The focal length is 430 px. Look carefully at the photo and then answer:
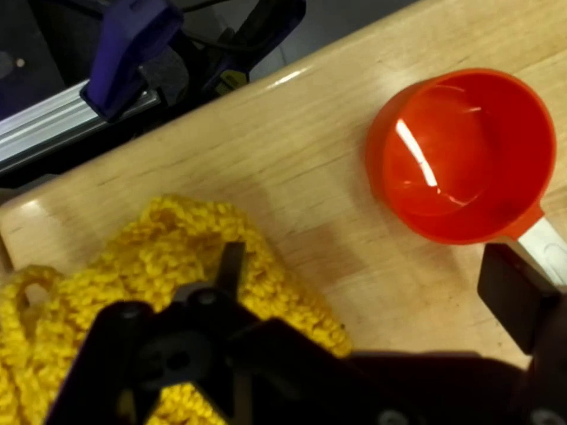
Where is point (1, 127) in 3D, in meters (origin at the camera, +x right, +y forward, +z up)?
(-0.183, 0.282, 0.055)

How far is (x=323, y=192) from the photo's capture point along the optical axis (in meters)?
0.198

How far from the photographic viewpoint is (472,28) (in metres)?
0.189

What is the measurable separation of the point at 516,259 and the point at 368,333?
0.078 metres

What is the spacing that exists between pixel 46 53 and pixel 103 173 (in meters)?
0.153

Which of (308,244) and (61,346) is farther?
(308,244)

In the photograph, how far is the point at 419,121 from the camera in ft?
0.622

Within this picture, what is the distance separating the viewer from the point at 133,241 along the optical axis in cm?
17.1

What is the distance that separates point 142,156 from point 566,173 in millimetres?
191

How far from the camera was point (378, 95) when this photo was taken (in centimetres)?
19.4

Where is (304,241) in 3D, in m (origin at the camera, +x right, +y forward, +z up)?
(0.010, 0.199, -0.013)

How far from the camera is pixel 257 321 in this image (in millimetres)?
99

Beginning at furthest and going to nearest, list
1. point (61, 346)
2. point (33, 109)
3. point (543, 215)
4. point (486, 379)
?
point (33, 109)
point (543, 215)
point (61, 346)
point (486, 379)

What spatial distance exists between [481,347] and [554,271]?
0.045 m

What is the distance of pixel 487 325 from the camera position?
190 mm

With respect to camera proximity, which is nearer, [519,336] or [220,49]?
[519,336]

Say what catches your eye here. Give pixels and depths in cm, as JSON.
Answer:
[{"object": "purple clamp", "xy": [127, 53], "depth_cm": 23.5}, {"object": "crumpled yellow knitted cloth", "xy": [143, 277], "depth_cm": 15.9}, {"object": "red measuring cup", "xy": [465, 156], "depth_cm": 18.9}]

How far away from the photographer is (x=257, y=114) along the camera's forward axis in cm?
20.1
